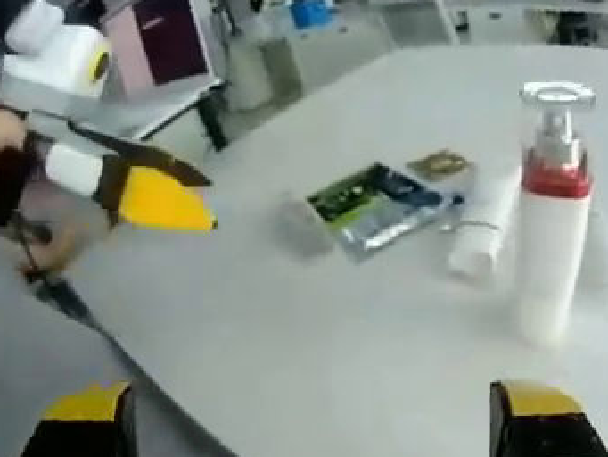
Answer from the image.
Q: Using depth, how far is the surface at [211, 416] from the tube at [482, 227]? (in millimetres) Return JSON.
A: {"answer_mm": 260}
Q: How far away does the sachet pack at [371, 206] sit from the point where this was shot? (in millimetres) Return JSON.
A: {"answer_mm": 412}
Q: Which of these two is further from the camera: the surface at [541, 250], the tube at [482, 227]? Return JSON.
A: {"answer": "tube at [482, 227]"}
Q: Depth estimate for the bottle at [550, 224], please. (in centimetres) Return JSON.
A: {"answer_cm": 16.4}
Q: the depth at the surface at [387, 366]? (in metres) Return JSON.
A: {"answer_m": 0.247}
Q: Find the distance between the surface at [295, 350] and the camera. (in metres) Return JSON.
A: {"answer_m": 0.285}
